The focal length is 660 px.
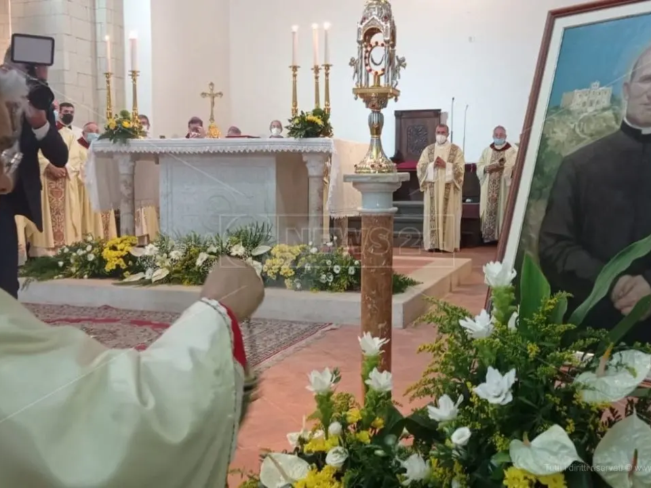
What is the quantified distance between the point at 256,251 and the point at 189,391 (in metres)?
2.98

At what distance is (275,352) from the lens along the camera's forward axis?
3.44 metres

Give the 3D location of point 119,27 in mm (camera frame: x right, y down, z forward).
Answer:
(-977, -1029, 3126)

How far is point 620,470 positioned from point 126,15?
14.9 ft

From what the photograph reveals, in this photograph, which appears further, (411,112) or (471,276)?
(411,112)

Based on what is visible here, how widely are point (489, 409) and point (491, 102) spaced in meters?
9.68

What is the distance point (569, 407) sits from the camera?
1234 millimetres

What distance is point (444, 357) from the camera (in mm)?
1376

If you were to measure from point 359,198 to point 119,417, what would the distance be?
5.06 metres

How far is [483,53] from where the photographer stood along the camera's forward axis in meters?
10.3

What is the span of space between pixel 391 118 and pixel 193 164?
5.97 meters

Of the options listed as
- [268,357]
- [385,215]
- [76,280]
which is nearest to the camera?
[385,215]

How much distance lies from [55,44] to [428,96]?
9.71 metres

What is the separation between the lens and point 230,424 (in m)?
0.90

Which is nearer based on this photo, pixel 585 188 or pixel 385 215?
pixel 585 188

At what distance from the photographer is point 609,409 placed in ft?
4.24

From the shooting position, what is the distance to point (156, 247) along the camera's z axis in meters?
4.49

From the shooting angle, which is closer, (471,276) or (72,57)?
(72,57)

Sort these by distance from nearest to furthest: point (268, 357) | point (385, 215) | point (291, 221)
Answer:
point (385, 215) → point (268, 357) → point (291, 221)

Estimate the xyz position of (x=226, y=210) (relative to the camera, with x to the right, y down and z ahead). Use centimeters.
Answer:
(-77, -26, 508)

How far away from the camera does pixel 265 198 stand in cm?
502

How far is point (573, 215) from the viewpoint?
1.52 meters

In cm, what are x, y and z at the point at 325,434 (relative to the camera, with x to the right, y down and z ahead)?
(0, 41, 141)
